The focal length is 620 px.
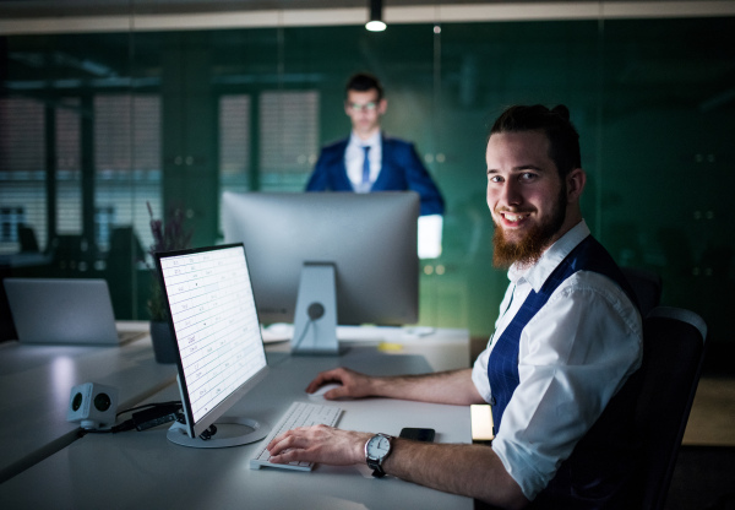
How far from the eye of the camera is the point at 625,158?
429 centimetres

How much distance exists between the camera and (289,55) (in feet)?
14.9

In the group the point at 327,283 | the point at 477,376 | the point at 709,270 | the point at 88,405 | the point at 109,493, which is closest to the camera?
the point at 109,493

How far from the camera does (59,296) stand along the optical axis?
2084mm

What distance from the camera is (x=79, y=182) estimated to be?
4828mm

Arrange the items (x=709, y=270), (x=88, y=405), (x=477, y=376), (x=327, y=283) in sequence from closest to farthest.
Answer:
1. (x=88, y=405)
2. (x=477, y=376)
3. (x=327, y=283)
4. (x=709, y=270)

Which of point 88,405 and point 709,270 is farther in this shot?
point 709,270

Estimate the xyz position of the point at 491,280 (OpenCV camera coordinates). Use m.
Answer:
(0.90, 0.18, 4.47)

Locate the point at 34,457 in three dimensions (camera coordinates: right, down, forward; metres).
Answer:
(-0.65, 0.40, 1.22)

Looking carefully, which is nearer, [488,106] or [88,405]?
[88,405]

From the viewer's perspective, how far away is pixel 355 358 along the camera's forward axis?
81.0 inches

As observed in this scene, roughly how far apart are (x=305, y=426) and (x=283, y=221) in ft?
2.82

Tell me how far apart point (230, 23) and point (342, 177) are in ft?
5.55

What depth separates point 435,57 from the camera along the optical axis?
14.5 ft

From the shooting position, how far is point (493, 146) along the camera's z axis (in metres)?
1.45

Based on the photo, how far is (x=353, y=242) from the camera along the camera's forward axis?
2062mm

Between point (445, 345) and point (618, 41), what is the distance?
121 inches

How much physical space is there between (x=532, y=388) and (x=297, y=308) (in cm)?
114

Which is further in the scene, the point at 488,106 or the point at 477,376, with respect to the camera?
the point at 488,106

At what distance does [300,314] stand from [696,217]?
3340mm

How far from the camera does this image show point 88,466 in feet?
3.85

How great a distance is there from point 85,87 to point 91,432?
4.14 metres

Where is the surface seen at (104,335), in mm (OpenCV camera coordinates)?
(-921, 281, 2174)
